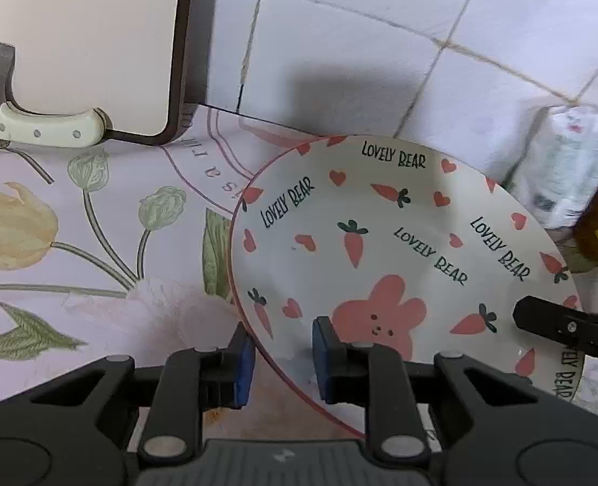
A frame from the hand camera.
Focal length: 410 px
Am I right that the cleaver seen at (0, 103) is closer to the camera than the cutting board seen at (58, 8), or not?
no
How far does the camera sit from the plate seen at (385, 247)? Tell me briefly.
Close to 20.8cm.
Does point (222, 36) fall at a range of less than 20cm from the camera?
no
Depth estimate for the floral cloth seen at (4, 247), please. Answer in a sentence.
I'd say 23.5cm.
Give me the depth of point (113, 210). Answer in a sentence.
It's 27.4cm away.
What's the depth to point (76, 136)? Answer in a sentence.
The depth is 28.1cm.
Which is further off, point (74, 354) or point (411, 87)? Answer in a sentence.
That would be point (411, 87).
What is the Euclidean distance between the cutting board seen at (58, 8) and the plate seen at (385, 247)? Tell me briefly.
roughly 27.8cm
